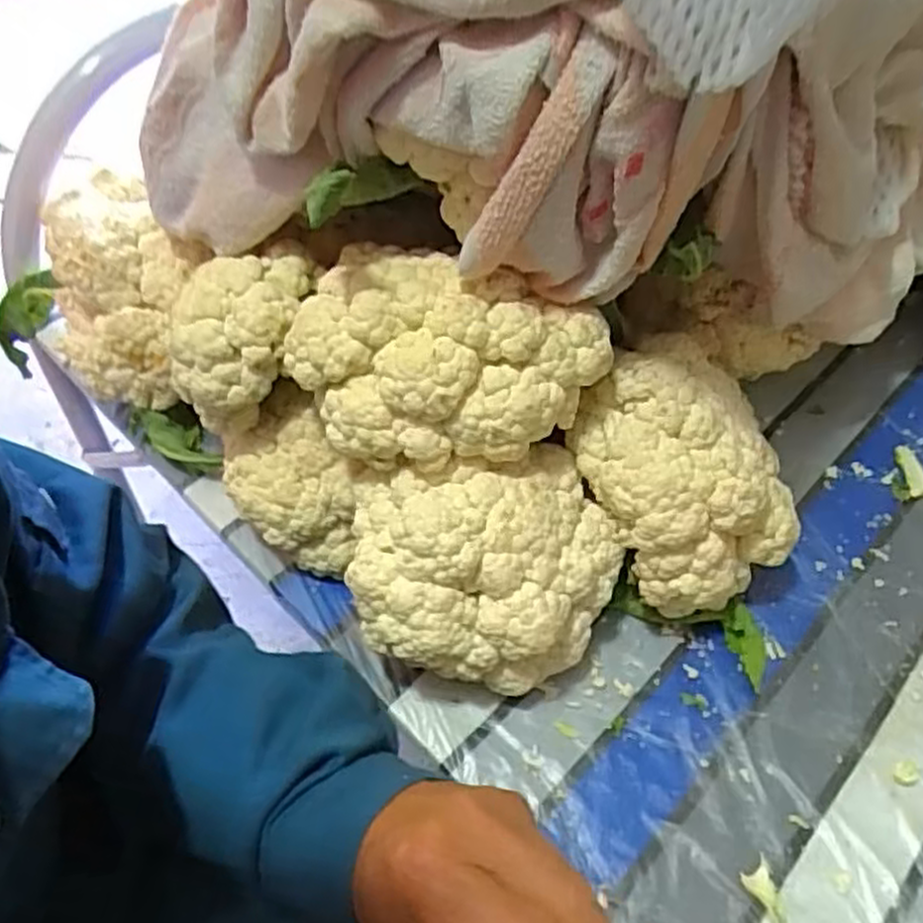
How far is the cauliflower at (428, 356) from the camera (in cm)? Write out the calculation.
Opposite edges: (282, 356), (612, 356)
Actual size ~ 18.0 cm
Size in the image = 612 - 282 = 330 px
Focal length ~ 780 px
Distance from the camera = focal length * actual size / size in the image = 780 * 18.0 / 330 = 42.5 cm
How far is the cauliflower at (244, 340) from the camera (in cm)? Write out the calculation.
Opposite edges: (286, 246), (212, 432)
Actual size ~ 11.8 cm
Size in the image = sqrt((286 - 212)**2 + (432 - 246)**2) = 200 px
Distance from the camera = focal length * actual size / size in the image = 780 * 11.8 / 200 = 46.0 cm
